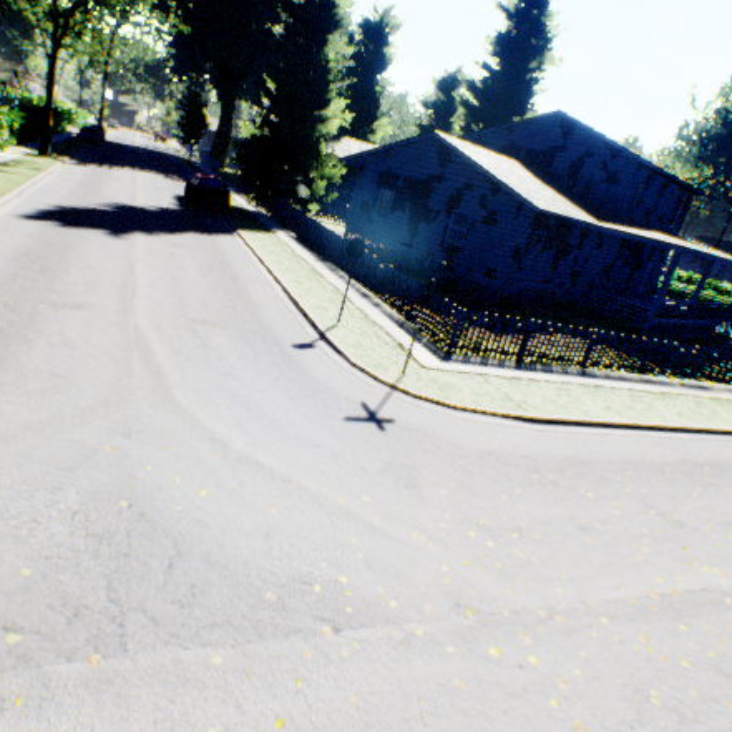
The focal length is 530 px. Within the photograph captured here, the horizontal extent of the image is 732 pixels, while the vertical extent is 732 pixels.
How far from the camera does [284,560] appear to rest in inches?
232

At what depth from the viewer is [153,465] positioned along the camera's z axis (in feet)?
21.9

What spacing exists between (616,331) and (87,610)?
2503 centimetres

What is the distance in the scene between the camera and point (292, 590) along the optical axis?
555 centimetres

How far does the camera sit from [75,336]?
30.9 ft

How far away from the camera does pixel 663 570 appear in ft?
25.5

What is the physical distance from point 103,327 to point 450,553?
24.8ft

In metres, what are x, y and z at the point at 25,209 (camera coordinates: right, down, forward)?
(-11.87, -5.46, 17.39)

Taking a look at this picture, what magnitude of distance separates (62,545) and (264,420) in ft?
11.9

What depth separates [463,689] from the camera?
5111 mm

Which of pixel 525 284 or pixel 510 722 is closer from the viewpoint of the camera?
pixel 510 722

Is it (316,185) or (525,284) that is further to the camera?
(316,185)

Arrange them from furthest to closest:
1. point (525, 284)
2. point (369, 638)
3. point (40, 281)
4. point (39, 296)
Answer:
point (525, 284) > point (40, 281) > point (39, 296) > point (369, 638)

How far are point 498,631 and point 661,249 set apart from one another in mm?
36041

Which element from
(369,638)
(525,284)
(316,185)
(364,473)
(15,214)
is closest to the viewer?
(369,638)

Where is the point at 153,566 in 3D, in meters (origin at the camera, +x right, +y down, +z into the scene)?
(-2.07, 1.91, 5.30)

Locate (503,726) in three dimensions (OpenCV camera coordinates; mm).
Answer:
(1136, 2981, 4909)

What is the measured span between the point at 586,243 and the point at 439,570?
1002 inches

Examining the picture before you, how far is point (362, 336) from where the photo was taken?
540 inches

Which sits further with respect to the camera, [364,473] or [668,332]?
[668,332]

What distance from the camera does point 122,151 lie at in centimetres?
5086

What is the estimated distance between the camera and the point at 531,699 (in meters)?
5.24

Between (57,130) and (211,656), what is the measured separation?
62795 mm
